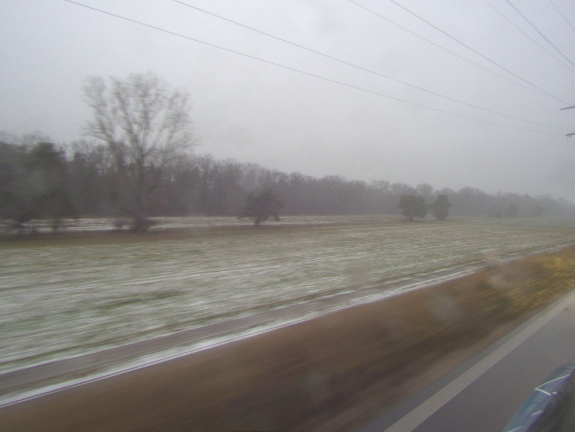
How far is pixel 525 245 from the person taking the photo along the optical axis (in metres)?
49.6

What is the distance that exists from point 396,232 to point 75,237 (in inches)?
2170

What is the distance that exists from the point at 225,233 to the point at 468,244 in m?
35.2

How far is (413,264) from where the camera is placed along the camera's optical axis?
103 ft

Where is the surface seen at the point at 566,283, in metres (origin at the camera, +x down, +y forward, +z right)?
(1.41, 8.27, 6.05)

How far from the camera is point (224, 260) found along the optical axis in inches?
1201

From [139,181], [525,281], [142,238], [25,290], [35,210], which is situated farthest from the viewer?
[139,181]

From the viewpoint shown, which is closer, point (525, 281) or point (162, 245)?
point (525, 281)

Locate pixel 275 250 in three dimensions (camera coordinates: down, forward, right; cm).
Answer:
(362, 3877, -131)

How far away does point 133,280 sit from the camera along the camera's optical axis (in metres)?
21.3

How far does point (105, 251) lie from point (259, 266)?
17.2 metres

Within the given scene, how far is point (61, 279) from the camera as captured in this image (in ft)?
69.3

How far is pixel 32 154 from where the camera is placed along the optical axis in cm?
4141

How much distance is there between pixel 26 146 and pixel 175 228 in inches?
1047

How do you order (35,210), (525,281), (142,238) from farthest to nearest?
(142,238) → (35,210) → (525,281)

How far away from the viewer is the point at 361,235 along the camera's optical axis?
199 ft

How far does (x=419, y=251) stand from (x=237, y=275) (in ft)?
78.8

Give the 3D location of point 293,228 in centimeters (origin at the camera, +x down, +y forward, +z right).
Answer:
(244, 7597, 117)

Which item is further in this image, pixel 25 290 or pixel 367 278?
pixel 367 278

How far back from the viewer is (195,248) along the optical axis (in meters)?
38.8

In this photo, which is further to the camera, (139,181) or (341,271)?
(139,181)

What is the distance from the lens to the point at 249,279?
75.7 ft

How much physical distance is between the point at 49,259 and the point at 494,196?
3196 centimetres
